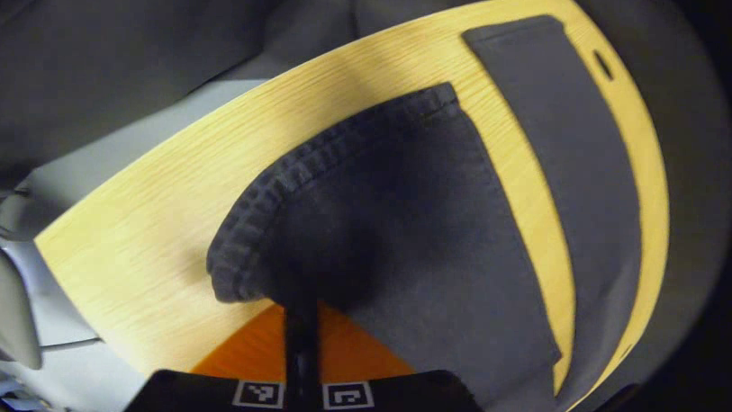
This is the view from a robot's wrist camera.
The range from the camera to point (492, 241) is 16.7 cm.
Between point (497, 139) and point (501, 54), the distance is 7.6 cm.
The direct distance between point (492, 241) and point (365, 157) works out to 9.9 cm.
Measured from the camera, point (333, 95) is 13.5 cm away.
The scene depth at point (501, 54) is 16.7 cm.
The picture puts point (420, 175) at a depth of 15.0 cm.
